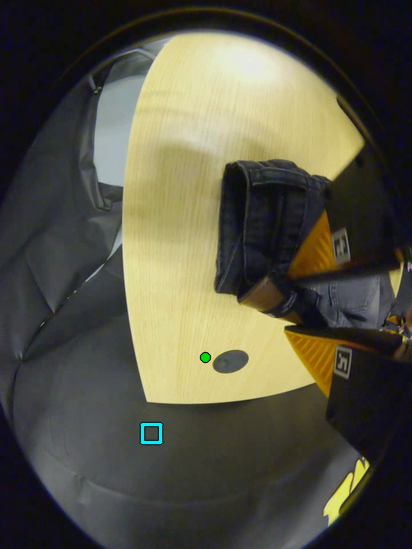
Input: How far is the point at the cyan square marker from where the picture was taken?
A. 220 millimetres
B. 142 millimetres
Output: A.
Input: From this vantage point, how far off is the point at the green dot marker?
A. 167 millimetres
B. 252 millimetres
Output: B.
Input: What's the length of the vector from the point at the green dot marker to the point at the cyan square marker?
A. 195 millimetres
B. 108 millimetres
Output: A.
